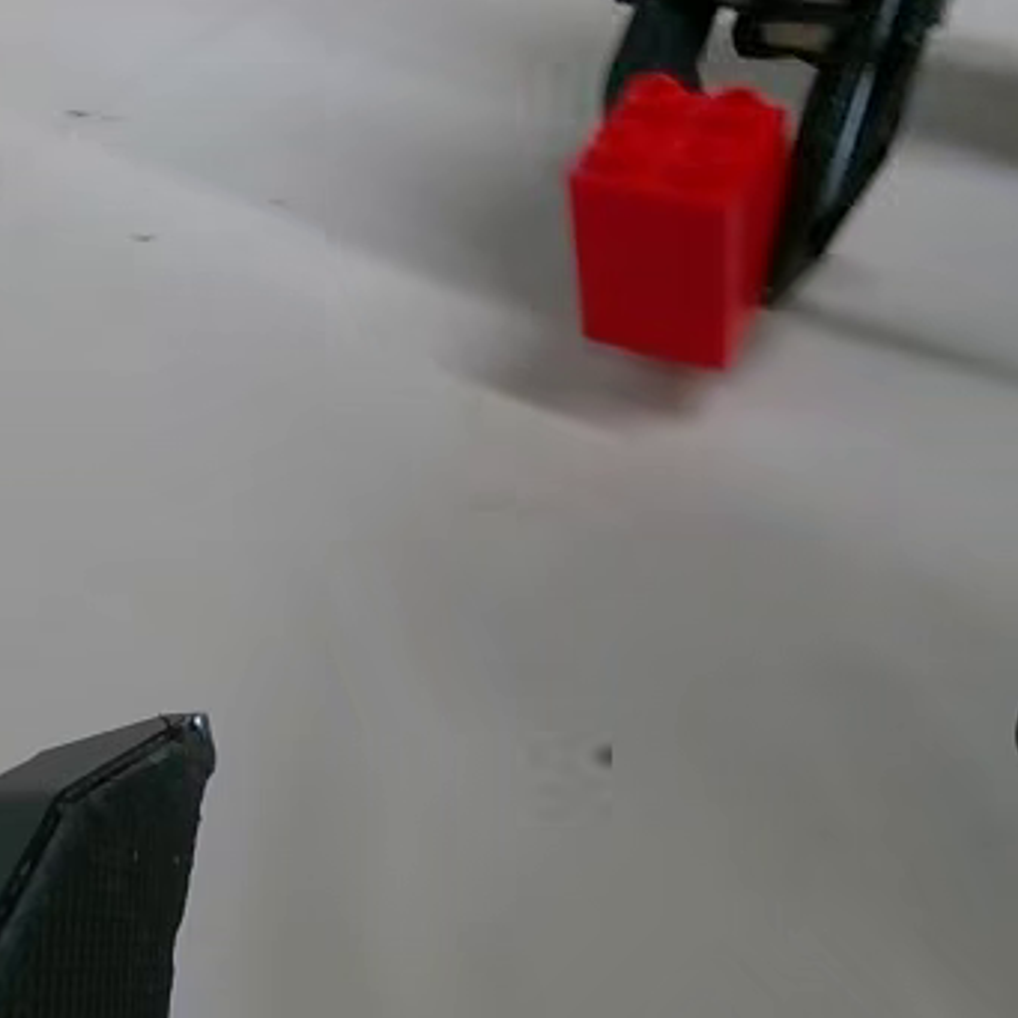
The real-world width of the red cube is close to 0.039 metres.
